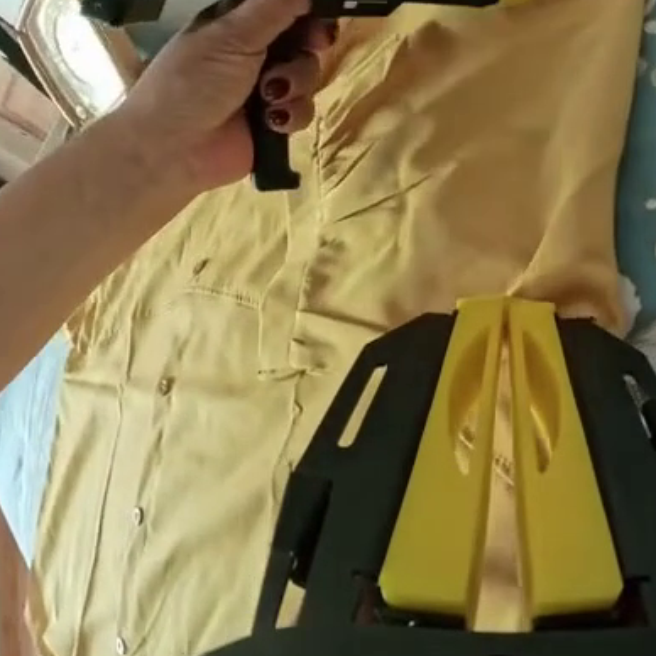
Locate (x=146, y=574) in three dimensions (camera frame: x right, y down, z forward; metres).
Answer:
(-0.167, 0.200, 0.376)

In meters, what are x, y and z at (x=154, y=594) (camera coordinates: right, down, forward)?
(-0.157, 0.211, 0.361)

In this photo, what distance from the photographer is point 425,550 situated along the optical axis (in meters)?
0.065

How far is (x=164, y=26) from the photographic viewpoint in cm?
95.0

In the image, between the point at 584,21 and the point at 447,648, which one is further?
the point at 584,21

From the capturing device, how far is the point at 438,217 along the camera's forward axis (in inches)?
9.66

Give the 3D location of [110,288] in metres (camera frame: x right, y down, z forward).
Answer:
(-0.285, -0.048, 0.610)

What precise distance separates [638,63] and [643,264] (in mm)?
127

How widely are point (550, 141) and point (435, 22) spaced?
0.481 feet

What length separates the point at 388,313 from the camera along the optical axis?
0.814ft

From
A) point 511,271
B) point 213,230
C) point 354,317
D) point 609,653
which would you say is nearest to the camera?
point 609,653

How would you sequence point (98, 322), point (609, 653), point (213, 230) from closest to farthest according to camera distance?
point (609, 653)
point (213, 230)
point (98, 322)

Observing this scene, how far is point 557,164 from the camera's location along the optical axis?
8.02 inches

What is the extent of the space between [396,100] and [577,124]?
144 millimetres

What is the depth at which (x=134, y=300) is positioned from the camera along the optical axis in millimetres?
542

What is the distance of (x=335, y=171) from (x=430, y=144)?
0.075 meters

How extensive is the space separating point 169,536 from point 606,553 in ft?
1.215

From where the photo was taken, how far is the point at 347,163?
31.5cm

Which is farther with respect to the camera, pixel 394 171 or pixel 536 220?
pixel 394 171

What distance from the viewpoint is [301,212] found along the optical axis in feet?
1.110

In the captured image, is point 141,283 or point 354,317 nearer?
point 354,317

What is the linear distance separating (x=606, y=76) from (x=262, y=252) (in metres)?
0.270

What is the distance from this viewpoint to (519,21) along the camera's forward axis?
249 mm
